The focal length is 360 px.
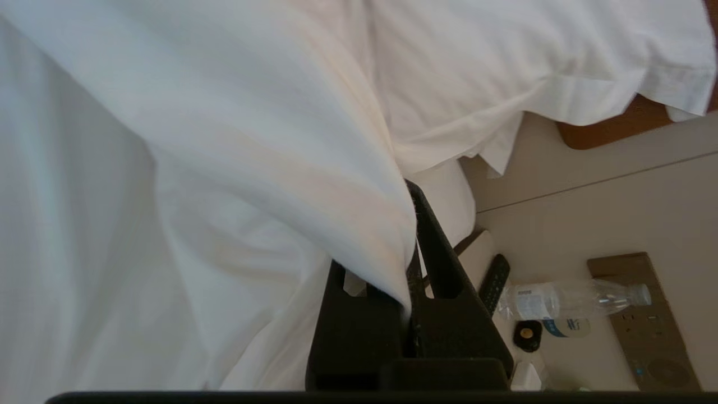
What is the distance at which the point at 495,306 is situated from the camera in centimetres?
65.9

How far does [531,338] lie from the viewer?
69.3 cm

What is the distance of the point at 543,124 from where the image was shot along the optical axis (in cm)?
58.1

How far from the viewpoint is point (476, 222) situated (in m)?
0.721

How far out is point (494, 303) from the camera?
0.656 m

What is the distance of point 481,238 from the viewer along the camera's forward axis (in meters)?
0.689

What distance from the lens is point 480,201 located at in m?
0.705
